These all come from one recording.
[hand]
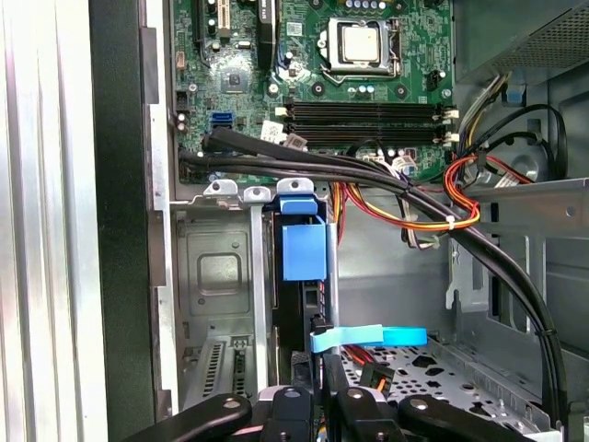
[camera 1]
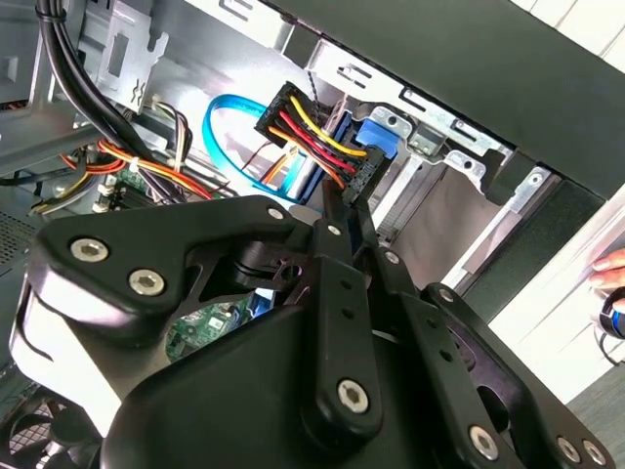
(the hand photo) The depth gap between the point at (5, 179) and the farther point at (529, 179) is 5 centimetres.
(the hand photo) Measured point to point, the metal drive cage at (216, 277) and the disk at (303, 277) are 17 centimetres apart.
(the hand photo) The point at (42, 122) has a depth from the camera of 30 centimetres.
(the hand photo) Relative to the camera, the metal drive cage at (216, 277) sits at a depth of 32 centimetres.
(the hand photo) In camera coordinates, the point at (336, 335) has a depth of 17 centimetres.
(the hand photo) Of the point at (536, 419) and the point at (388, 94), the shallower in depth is the point at (536, 419).
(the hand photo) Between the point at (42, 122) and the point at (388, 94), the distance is 30 centimetres.
